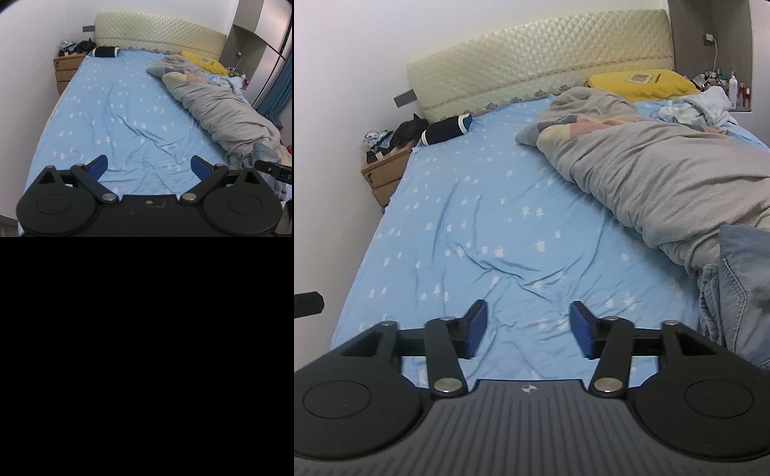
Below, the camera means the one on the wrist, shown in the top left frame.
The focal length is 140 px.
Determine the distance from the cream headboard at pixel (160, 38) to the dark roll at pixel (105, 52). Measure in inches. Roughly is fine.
26 in.
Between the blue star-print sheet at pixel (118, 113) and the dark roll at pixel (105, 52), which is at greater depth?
The dark roll.
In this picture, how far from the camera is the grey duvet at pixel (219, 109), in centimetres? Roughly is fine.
62 cm.
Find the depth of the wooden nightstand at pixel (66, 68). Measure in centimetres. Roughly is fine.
121 cm.
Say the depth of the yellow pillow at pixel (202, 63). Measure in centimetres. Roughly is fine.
136 cm.
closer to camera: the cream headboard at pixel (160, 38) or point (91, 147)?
Point (91, 147).
